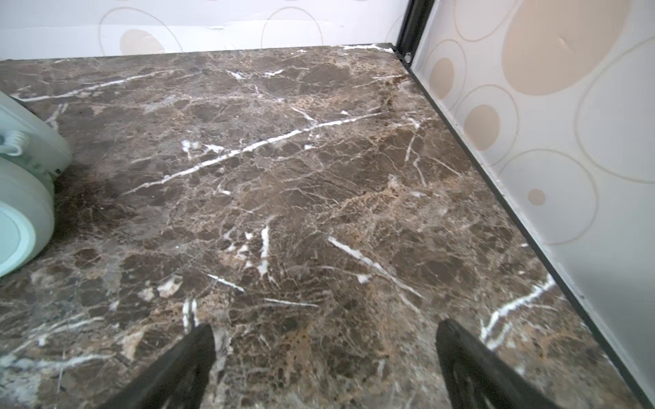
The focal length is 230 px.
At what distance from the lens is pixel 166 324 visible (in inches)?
6.09

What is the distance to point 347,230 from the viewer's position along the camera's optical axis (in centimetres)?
20.1

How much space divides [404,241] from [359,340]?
0.084 m

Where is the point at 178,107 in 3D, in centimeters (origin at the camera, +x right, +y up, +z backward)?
(-16.9, 10.0, -26.2)

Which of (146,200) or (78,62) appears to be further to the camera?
(78,62)

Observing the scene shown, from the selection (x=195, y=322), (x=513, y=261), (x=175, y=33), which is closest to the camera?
(x=195, y=322)

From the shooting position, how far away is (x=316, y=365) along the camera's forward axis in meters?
0.150

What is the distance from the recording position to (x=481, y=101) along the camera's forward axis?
311 mm

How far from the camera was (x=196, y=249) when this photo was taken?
0.182 metres

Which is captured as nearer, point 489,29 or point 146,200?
point 146,200

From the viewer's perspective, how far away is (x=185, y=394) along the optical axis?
0.258 feet

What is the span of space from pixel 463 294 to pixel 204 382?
0.588 ft

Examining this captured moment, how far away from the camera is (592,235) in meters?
0.222

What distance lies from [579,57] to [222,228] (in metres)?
0.351

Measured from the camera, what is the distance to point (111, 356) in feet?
0.472

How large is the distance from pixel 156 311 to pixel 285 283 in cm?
8.8

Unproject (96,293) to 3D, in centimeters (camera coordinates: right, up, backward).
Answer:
(-16.2, -6.1, -16.1)

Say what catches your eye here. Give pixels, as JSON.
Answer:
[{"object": "mint-green headset", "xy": [24, 212]}]
